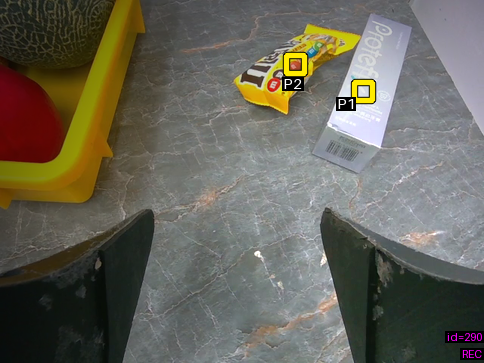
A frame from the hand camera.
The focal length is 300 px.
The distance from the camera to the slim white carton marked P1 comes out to two hundred forty-two millimetres.
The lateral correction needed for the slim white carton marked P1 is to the right.
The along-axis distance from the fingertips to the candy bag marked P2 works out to one hundred fifty-seven millimetres.
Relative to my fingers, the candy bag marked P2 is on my right.
